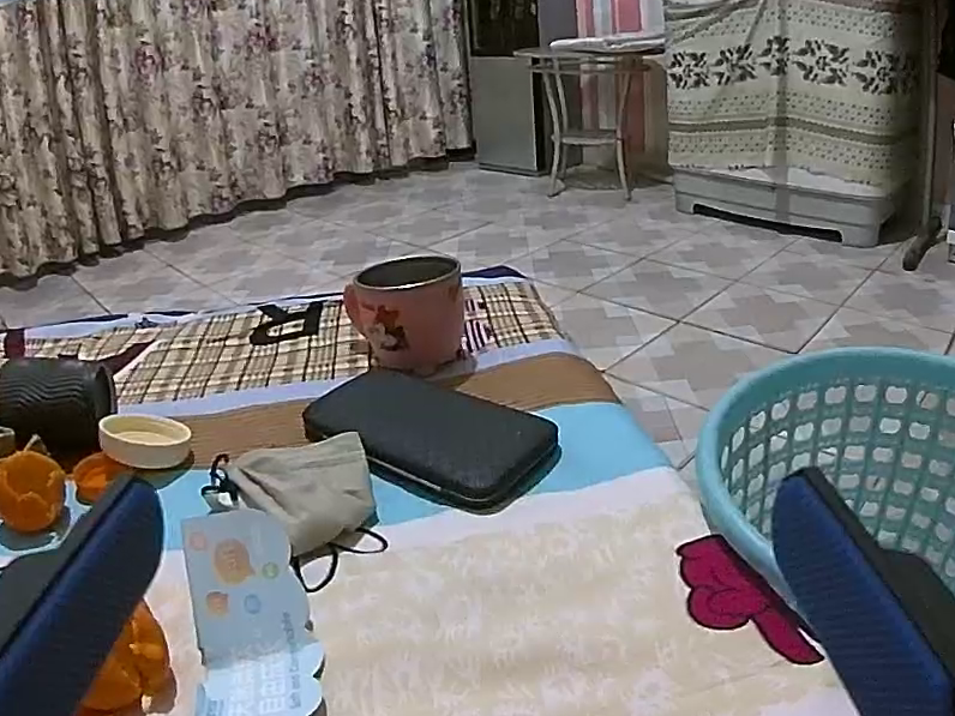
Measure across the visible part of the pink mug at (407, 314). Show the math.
Physical size ≈ 8.1 cm
Edges: (351, 320), (463, 310)
Apparent size = √((463 − 351)² + (320 − 310)²) = 112 px
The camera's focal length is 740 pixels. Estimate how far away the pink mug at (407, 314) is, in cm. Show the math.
Depth = focal length × physical size / apparent size = 740 × 8.1 / 112 = 53.5 cm
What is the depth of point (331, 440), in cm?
41.6
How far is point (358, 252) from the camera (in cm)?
231.1
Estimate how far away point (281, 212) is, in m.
2.831
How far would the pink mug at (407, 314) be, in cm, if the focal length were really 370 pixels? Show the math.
Depth = focal length × physical size / apparent size = 370 × 8.1 / 112 = 26.8 cm
